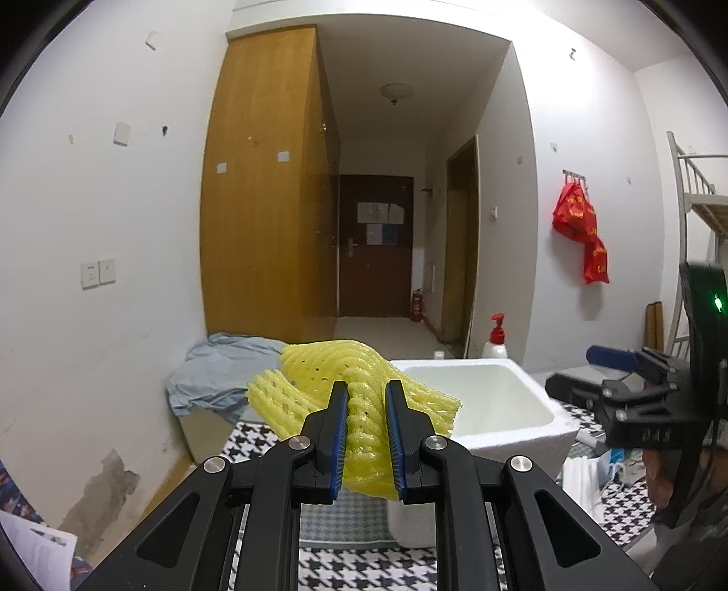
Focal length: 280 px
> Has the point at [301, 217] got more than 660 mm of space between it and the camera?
yes
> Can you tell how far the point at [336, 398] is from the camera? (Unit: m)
0.102 m
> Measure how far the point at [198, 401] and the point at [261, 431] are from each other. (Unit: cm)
77.8 cm
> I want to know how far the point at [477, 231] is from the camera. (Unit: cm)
212.2 cm
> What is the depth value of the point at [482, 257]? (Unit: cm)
204.3 cm
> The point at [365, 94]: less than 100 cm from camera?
no
